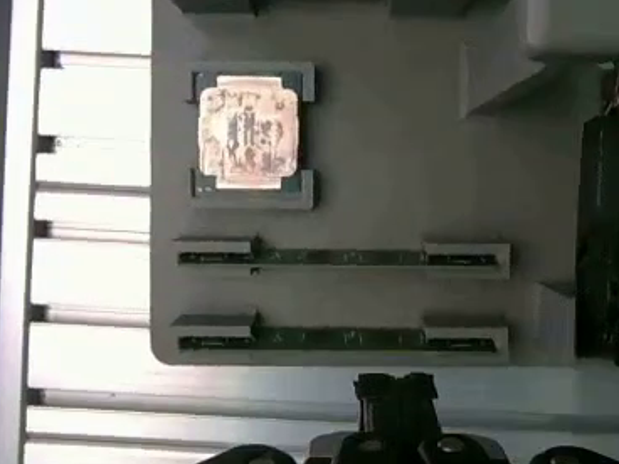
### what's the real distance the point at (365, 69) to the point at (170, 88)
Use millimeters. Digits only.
89

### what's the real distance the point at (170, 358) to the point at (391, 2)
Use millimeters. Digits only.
188

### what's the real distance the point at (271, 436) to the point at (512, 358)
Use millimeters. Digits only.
118

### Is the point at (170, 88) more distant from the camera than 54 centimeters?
No

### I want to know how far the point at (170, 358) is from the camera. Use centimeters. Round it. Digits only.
31

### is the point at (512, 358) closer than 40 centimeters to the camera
Yes

